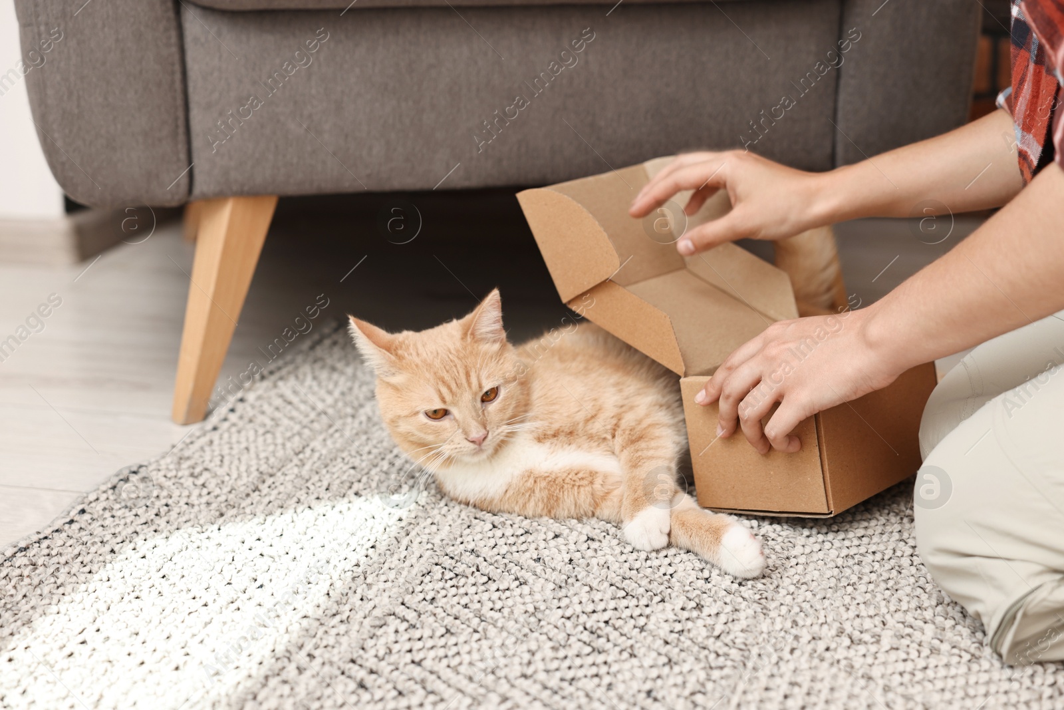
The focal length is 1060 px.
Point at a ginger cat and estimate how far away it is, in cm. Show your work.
Pixel: (548, 430)
Edge pixels: (350, 328), (759, 542)
Size in the image = sqrt((759 - 350)^2 + (542 - 328)^2) = 462 px
Actual size ≈ 33.5 cm
Distance from the camera = focal length * actual size / size in the image = 1060 * 33.5 / 462 = 76.9 cm
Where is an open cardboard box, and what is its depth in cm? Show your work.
Pixel: (709, 333)
Edge pixels: (549, 186), (875, 493)
Size in the image = sqrt((875 - 549)^2 + (493 - 186)^2) = 448 px
Actual size ≈ 31.9 cm
Distance from the camera = focal length * actual size / size in the image = 1060 * 31.9 / 448 = 75.5 cm
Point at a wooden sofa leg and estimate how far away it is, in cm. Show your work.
Pixel: (217, 295)
Edge pixels: (183, 422), (243, 197)
Size in the image = sqrt((243 - 183)^2 + (422 - 197)^2) = 233 px
Actual size ≈ 19.6 cm
Distance from the camera = focal length * actual size / size in the image = 1060 * 19.6 / 233 = 89.2 cm
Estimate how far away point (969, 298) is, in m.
0.572
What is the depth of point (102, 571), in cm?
71.2
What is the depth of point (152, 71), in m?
0.832
